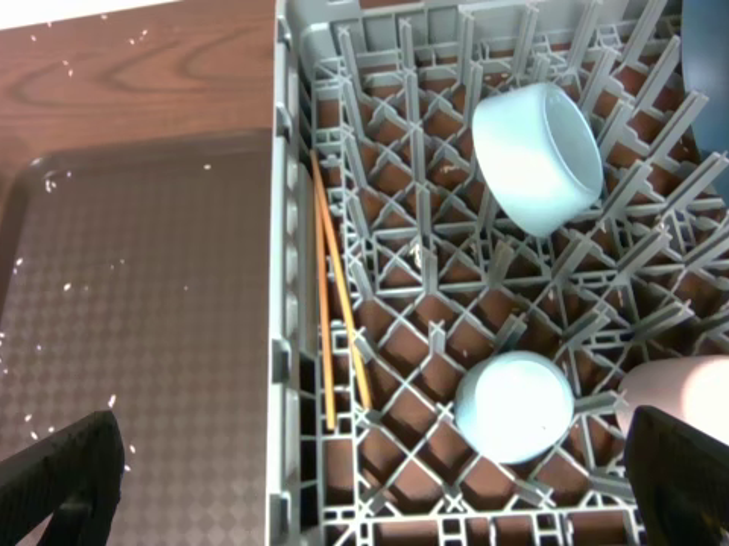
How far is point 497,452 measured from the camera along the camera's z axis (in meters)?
0.293

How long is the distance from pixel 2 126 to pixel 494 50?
1.788 ft

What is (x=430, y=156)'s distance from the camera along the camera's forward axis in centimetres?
46.0

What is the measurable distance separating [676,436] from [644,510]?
0.057 ft

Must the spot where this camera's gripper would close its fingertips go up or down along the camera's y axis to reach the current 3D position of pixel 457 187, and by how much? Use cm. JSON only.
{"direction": "up", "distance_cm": 11.0}

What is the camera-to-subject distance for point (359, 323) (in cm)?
42.0

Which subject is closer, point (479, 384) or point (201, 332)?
point (479, 384)

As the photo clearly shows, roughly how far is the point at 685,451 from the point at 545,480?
1.054 ft

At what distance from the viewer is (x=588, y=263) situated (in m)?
0.407

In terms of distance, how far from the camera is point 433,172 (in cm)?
45.7

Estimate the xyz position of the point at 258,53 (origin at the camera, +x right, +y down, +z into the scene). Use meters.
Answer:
(-0.116, -0.243, 0.544)

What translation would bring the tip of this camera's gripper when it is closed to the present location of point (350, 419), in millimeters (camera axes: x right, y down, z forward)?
(-13, 82, 296)

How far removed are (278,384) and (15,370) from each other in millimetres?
293

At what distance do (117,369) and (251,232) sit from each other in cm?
16.8

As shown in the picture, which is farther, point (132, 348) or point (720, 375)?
point (132, 348)

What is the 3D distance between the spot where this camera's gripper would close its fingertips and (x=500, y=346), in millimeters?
292

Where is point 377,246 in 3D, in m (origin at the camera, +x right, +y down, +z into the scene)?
(0.012, -0.023, 0.430)

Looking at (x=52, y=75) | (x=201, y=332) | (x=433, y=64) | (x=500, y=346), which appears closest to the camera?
(x=500, y=346)

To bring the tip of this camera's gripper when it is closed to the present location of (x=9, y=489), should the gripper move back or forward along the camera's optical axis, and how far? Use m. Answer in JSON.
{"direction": "back", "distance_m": 0.027}

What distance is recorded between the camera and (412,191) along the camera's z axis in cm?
45.0

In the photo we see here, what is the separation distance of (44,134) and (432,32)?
432 mm

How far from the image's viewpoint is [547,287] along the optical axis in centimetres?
39.9

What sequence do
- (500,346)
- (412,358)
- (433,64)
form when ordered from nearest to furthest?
(500,346)
(412,358)
(433,64)

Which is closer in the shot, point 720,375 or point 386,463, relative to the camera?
point 720,375

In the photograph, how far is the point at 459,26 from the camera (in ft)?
1.522

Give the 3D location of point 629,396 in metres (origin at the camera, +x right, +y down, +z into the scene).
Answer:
(0.182, 0.085, 0.332)

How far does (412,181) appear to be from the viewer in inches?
17.61
